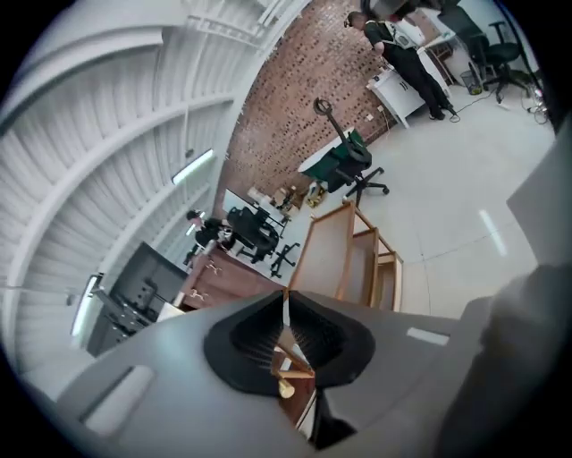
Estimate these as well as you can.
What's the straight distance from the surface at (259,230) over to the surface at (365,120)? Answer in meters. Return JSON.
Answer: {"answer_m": 2.76}
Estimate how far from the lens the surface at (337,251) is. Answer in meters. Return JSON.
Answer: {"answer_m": 0.51}
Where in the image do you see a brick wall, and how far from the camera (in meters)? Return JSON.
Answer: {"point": [295, 117], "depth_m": 2.22}
